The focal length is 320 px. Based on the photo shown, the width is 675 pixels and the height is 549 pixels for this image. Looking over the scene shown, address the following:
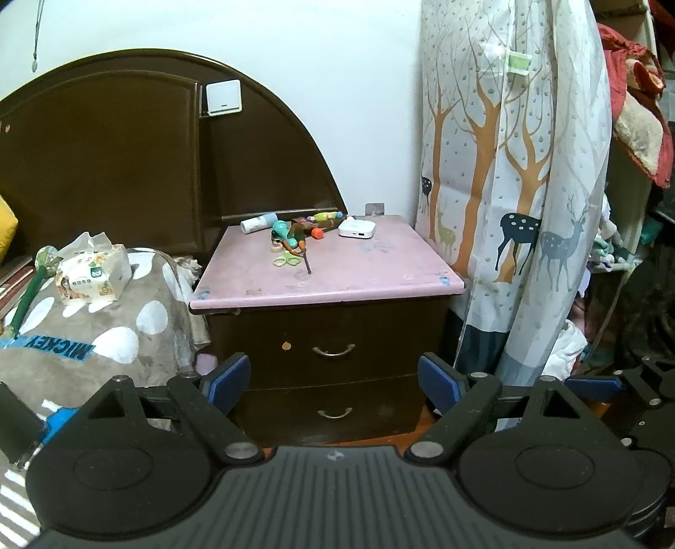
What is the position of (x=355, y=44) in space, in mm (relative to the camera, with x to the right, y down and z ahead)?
(53, -588, 616)

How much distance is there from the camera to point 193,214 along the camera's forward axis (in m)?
0.615

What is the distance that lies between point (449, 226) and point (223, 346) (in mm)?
481

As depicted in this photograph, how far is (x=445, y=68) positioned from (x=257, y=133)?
0.458 metres

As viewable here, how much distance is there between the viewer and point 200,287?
52.9 cm

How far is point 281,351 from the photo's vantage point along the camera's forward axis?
56.3cm

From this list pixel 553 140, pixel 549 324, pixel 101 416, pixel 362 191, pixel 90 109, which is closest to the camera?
pixel 101 416

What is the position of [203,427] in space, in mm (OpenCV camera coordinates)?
(-32, 35, 66)

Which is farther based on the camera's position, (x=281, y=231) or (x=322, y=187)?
(x=322, y=187)

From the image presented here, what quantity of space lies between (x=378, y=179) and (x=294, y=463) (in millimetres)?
831

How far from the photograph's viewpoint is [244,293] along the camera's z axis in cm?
50.7

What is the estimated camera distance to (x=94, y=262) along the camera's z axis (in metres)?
0.409

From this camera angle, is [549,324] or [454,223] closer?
[549,324]

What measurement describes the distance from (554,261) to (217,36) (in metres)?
0.856

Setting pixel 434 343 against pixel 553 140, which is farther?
pixel 434 343

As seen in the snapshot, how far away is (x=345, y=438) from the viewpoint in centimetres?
74.3

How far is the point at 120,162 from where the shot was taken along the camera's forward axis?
0.555m

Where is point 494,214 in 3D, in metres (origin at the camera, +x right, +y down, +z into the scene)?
(0.265, -0.113, 0.466)

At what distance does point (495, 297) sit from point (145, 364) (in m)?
0.595

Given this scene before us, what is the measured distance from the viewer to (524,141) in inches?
15.06

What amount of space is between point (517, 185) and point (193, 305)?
56.1 centimetres

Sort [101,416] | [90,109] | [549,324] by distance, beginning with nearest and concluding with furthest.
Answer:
[101,416]
[549,324]
[90,109]

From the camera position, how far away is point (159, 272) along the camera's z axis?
1.770ft
